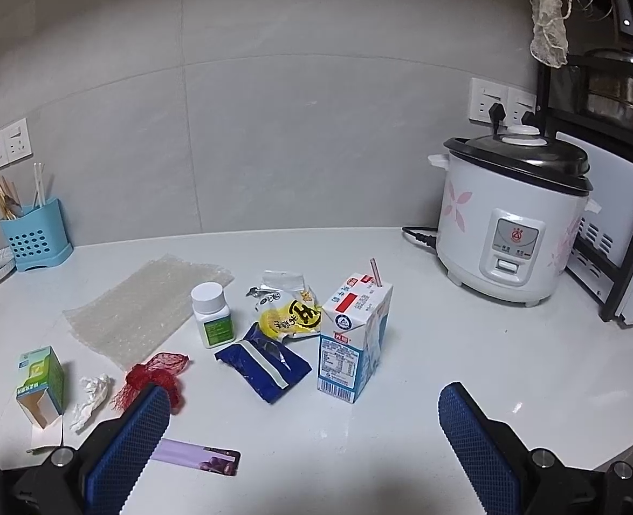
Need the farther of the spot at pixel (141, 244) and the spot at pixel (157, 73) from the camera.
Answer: spot at pixel (141, 244)
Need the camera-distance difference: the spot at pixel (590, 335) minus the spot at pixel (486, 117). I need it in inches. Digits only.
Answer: -6.9
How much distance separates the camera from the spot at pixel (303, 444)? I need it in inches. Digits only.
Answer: 10.4
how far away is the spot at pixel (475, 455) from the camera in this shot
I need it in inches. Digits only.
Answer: 2.9
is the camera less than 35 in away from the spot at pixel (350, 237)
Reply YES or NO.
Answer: YES
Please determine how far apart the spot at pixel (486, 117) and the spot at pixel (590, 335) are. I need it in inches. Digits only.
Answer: 17.2
